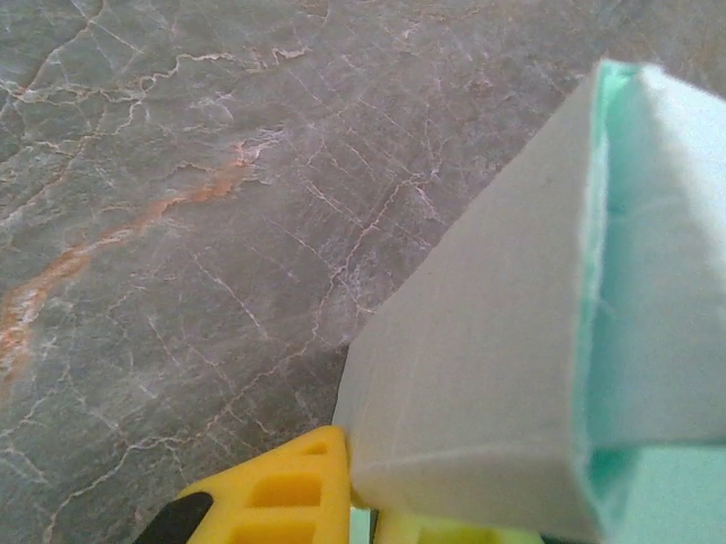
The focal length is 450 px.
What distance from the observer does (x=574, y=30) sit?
0.269m

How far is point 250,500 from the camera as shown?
0.222ft

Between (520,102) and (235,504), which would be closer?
(235,504)

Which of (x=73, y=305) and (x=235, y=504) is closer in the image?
(x=235, y=504)

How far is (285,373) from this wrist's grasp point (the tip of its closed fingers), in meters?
0.034

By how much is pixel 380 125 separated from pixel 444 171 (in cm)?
3.0

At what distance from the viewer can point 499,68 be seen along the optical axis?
0.715 feet

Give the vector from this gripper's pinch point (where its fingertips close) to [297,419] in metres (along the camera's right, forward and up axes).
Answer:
(-0.017, 0.023, -0.004)

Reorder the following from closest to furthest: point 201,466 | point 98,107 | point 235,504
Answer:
point 235,504 → point 201,466 → point 98,107

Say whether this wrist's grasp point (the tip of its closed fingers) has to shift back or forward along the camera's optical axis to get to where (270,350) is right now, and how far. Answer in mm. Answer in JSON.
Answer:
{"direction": "forward", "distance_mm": 27}

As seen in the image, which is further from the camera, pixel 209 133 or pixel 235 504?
pixel 209 133

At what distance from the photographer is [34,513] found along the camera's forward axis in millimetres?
89

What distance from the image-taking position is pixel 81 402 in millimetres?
99

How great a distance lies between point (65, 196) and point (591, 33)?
1.000 ft

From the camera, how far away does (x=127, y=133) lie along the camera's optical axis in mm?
126

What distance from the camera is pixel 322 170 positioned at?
150mm

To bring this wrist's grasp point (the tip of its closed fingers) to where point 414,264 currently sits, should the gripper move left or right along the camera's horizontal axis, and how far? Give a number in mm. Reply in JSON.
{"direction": "right", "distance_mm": 18}

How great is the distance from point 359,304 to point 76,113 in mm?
96

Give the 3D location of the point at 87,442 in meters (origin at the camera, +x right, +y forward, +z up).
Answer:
(-0.059, 0.096, -0.037)

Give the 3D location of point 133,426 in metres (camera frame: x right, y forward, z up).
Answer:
(-0.051, 0.101, -0.035)

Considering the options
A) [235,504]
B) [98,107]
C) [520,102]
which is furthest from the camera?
[520,102]

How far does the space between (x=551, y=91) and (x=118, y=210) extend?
215 mm

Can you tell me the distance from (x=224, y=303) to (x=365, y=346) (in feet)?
0.132

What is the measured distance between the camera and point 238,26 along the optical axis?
15.8 centimetres

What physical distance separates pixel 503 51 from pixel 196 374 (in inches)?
8.37

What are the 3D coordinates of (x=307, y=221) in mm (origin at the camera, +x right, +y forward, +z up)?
(-16, 140, 16)

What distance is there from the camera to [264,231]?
133 millimetres
